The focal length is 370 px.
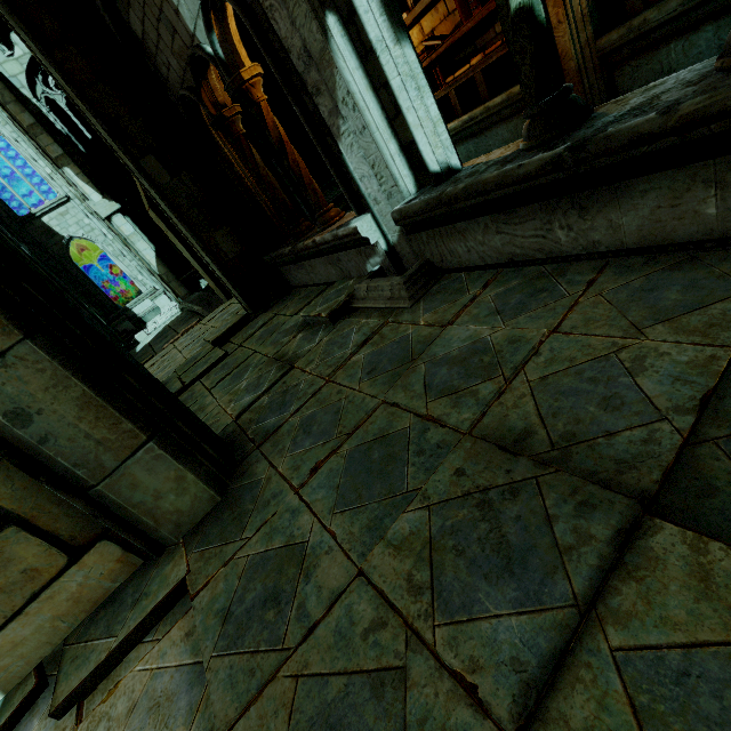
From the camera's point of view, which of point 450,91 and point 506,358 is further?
point 450,91

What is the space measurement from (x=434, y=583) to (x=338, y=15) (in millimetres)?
3700

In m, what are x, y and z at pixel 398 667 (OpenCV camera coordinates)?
(0.11, 1.02, 1.24)

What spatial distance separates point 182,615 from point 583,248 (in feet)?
11.0

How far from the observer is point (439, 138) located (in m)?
2.87

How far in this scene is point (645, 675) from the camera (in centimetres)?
93

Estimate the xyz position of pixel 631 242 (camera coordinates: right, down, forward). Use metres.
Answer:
(1.59, -0.73, 2.19)

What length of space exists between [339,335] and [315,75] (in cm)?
228

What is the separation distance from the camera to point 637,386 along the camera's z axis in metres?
1.56

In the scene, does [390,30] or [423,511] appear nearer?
[423,511]

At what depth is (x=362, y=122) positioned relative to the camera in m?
3.13

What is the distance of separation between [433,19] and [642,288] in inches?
250

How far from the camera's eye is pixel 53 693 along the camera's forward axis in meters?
2.05

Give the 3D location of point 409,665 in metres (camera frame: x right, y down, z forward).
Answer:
(0.15, 1.01, 1.23)

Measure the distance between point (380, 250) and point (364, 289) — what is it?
0.47 metres

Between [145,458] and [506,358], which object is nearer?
[506,358]

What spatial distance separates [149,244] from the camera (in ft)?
56.3

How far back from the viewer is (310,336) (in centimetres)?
436

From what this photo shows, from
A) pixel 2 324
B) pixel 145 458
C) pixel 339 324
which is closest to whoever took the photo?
pixel 2 324

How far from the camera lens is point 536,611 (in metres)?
1.13

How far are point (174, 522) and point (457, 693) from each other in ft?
6.97

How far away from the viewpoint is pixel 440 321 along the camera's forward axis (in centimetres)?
287

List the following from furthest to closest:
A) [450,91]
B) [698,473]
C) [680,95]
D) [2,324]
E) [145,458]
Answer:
[450,91], [145,458], [2,324], [680,95], [698,473]
